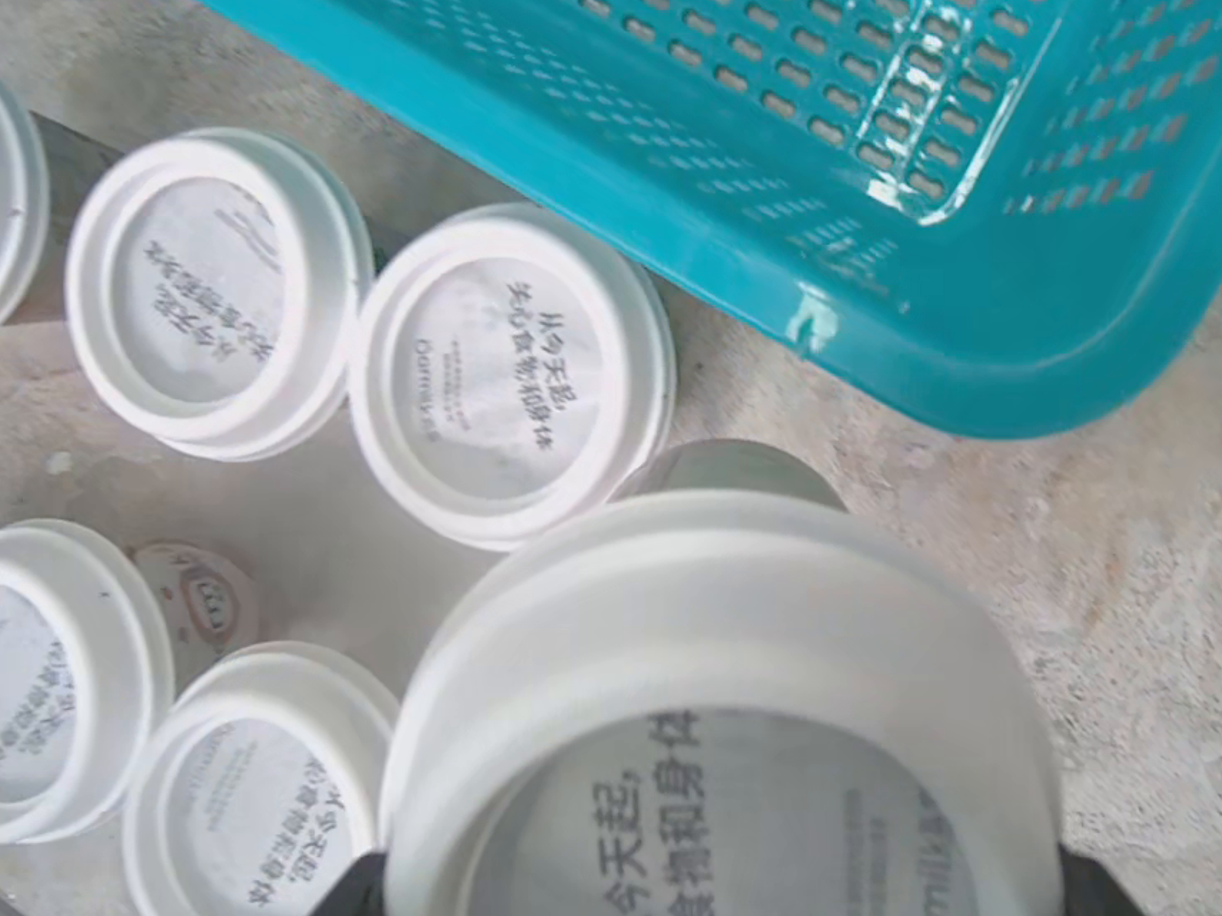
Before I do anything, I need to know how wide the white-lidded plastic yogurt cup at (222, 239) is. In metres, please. 0.073 m
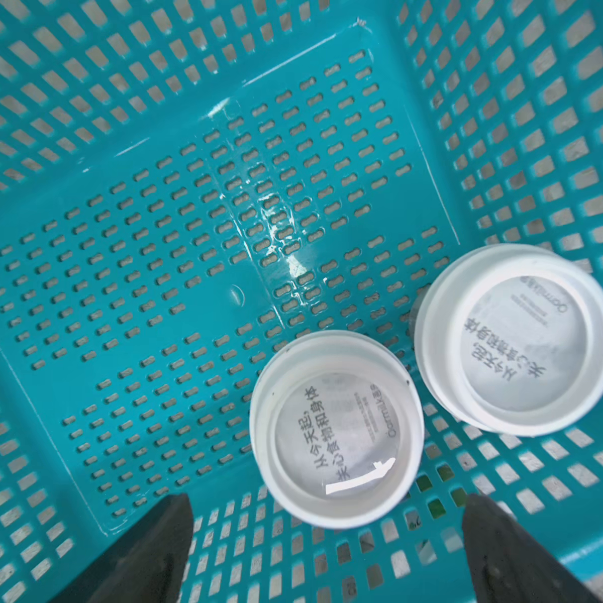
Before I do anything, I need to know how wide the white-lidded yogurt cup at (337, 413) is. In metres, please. 0.064 m
